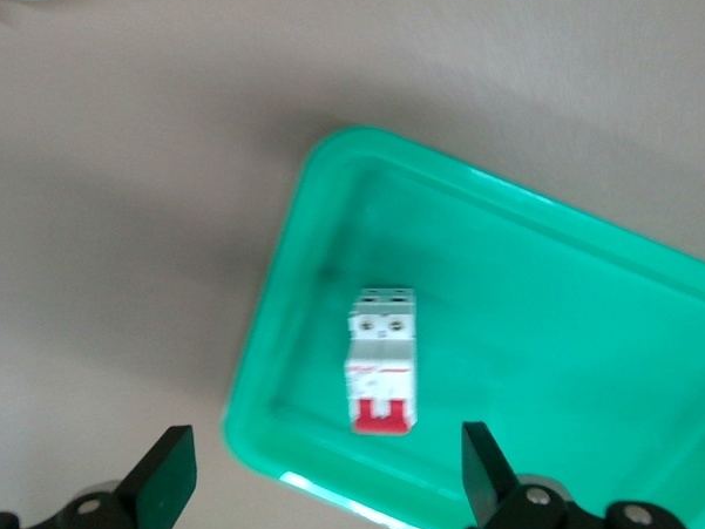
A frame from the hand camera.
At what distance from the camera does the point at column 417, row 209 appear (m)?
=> 0.279
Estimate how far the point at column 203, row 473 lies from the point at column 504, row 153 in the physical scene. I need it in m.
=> 0.353
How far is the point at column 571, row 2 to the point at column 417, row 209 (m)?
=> 0.133
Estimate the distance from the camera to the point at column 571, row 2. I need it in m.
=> 0.229
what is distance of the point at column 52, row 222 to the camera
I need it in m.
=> 0.325
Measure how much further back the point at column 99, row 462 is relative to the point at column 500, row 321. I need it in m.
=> 0.112
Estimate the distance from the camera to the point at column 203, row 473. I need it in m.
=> 0.392
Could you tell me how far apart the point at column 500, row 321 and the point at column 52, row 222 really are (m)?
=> 0.321
